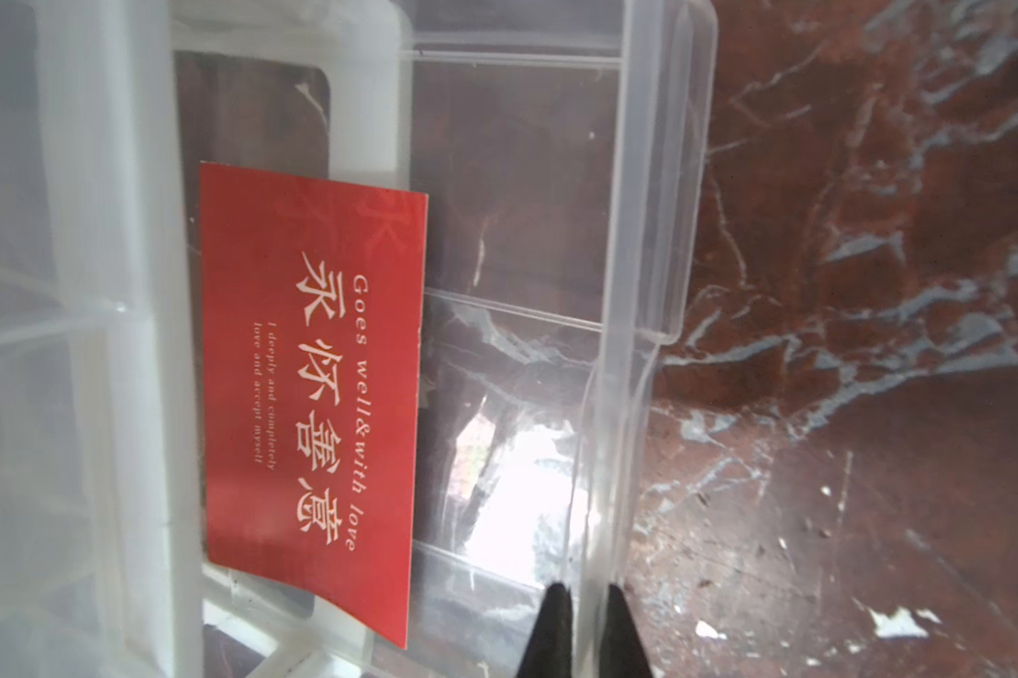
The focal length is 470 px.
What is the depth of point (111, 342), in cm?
9.1
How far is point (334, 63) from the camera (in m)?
0.147
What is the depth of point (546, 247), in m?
0.139
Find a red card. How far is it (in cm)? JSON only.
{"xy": [310, 247], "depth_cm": 14.4}
